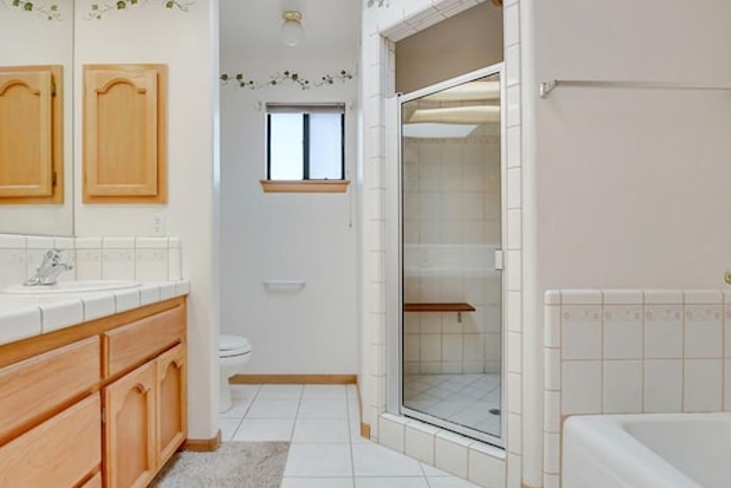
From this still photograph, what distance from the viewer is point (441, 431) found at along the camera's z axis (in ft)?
5.92

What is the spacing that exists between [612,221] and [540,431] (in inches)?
33.6

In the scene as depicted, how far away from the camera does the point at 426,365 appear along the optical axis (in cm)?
233

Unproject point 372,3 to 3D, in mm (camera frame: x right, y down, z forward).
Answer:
(28, -1252, 2058)

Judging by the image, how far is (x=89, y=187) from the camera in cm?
179

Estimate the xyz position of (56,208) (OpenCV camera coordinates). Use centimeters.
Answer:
(-142, -16, 169)

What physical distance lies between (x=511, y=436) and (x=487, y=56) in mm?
1821

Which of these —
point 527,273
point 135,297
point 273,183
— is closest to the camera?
point 135,297

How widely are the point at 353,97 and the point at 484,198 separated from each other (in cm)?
139

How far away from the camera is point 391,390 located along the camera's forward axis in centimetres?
201

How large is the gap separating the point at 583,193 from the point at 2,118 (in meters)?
2.30

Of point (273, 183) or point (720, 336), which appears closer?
point (720, 336)

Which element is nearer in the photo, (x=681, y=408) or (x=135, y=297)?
(x=135, y=297)

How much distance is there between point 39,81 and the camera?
1.64m

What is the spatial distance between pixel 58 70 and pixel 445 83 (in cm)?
182

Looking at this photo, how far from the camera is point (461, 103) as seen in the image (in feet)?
6.62

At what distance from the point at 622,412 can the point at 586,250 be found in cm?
64

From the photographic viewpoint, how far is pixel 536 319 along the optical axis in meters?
1.52

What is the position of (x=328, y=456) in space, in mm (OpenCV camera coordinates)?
(-184, 1017, 1819)

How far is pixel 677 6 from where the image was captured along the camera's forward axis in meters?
1.59

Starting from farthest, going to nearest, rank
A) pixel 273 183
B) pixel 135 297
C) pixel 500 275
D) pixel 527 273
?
1. pixel 273 183
2. pixel 500 275
3. pixel 527 273
4. pixel 135 297

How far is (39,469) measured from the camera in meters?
0.86

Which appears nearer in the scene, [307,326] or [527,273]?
[527,273]
